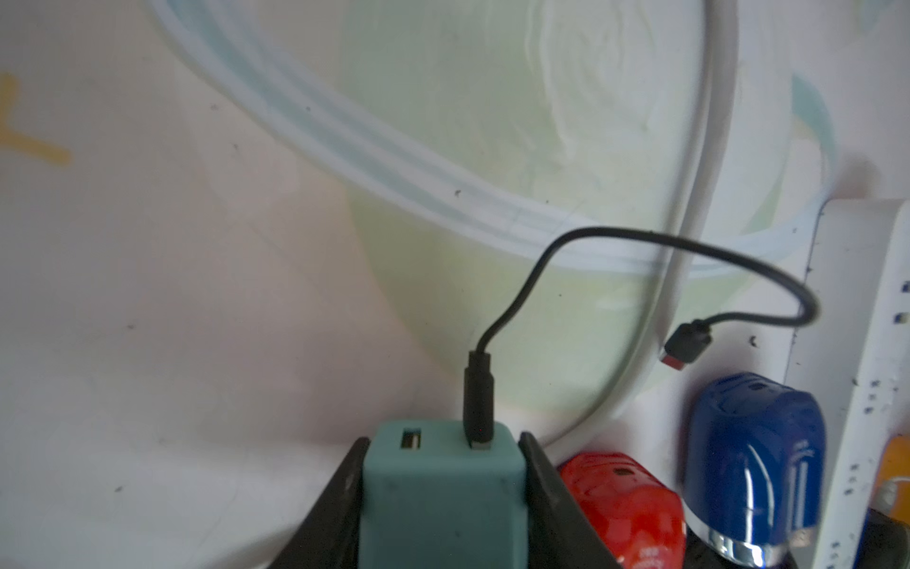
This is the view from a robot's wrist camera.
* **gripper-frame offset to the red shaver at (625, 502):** Right: 6 cm, then down: 3 cm, then forward: 0 cm
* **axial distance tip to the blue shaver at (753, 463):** 2 cm
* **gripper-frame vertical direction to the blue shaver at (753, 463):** Down
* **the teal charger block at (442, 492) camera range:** 7 cm
